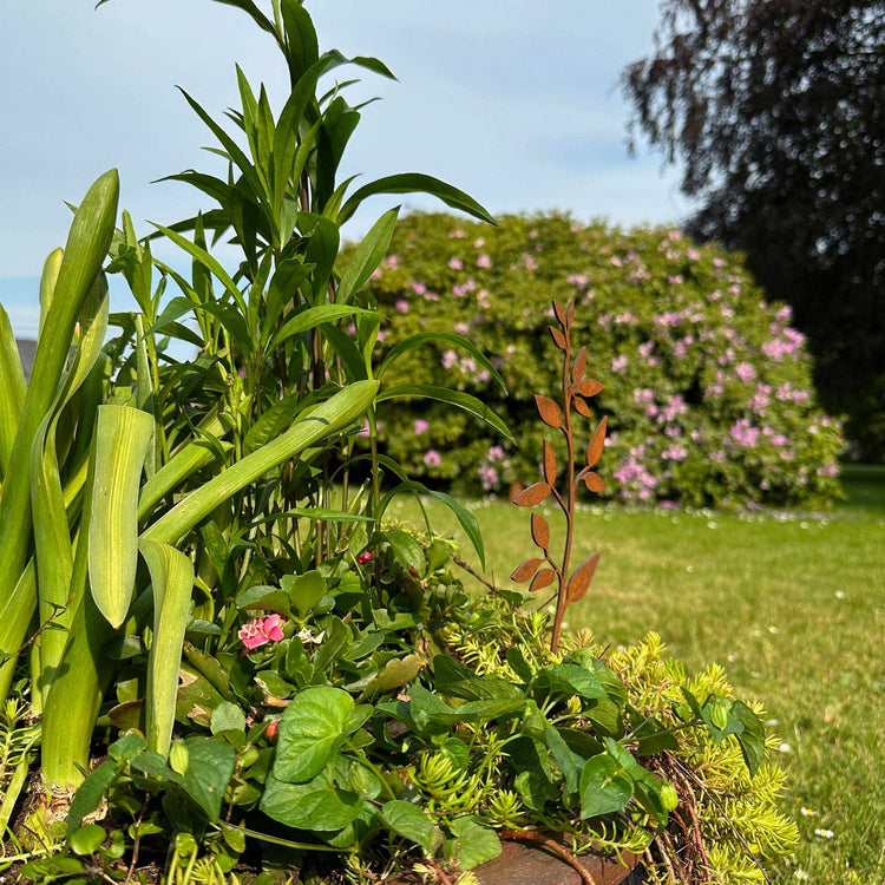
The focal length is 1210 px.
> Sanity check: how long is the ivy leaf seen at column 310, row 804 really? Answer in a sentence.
It's 5.2 cm long.
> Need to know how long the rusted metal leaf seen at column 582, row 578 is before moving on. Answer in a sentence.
I'd guess 3.5 cm.
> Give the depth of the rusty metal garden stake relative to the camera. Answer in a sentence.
It's about 77.2 cm away.
